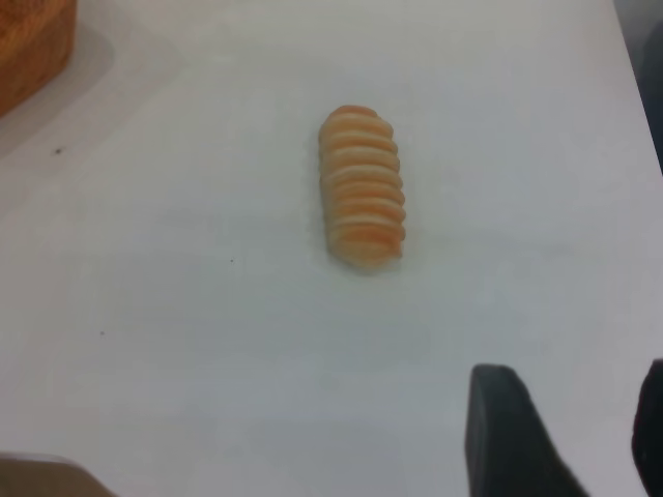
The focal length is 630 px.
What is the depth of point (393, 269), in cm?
47.7
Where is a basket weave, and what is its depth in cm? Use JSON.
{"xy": [37, 28], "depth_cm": 46.8}
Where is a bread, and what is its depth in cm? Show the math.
Pixel: (359, 165)
Opposite edges: (322, 191), (401, 182)
Apparent span = sqrt((401 - 322)**2 + (191 - 182)**2) = 80 px
Actual span ~ 6.1 cm
Distance from the camera = focal length * actual span / apparent span = 630 * 6.1 / 80 = 48.0 cm
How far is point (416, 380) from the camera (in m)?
0.433
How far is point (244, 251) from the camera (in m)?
0.477
